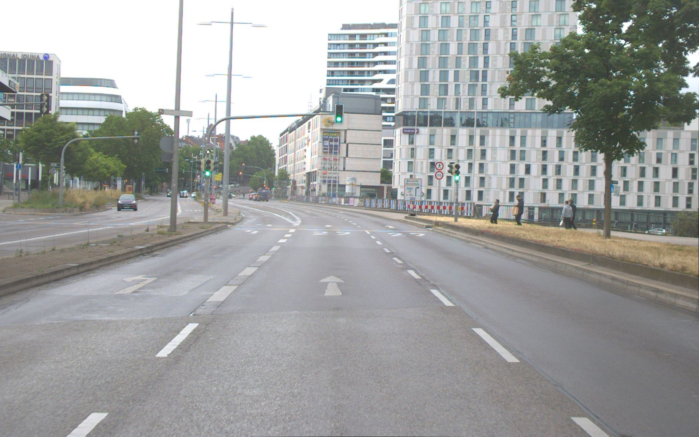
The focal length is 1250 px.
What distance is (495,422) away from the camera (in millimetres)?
8749

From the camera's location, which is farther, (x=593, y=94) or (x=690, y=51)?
(x=593, y=94)

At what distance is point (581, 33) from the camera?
43119 mm

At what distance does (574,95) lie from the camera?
142 ft

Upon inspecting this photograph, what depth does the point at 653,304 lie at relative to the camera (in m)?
18.8

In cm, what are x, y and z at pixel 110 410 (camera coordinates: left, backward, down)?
(168, -884, 138)

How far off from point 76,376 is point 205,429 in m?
2.45

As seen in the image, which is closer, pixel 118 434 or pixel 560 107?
pixel 118 434

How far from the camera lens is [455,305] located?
18222 millimetres

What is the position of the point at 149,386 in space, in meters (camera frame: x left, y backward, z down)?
(1.61, -10.18, 1.40)

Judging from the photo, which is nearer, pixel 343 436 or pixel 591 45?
pixel 343 436

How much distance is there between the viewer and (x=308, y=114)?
202ft

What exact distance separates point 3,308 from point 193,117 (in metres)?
28.1

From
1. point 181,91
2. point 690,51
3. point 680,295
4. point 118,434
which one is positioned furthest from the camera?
point 181,91

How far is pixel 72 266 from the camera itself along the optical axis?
23221 mm

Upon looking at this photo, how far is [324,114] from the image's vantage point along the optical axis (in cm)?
6159

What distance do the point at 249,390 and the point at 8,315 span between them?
6848 millimetres

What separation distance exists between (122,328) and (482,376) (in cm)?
506

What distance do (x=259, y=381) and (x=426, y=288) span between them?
1063 cm

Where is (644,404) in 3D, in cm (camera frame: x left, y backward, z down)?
(-227, -955, 145)

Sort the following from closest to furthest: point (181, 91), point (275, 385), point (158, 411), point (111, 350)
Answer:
point (158, 411), point (275, 385), point (111, 350), point (181, 91)

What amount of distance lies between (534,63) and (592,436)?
3580cm

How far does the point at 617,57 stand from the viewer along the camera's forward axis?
42.4 meters
